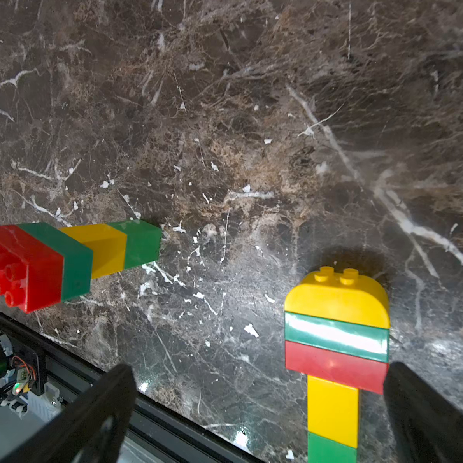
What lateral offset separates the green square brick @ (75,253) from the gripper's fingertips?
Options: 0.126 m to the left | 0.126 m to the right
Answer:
0.126 m to the left
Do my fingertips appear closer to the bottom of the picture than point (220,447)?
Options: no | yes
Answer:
no
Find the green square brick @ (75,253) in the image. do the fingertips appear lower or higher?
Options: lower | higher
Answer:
lower
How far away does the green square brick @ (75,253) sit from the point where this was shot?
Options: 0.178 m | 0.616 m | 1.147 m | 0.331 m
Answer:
0.178 m
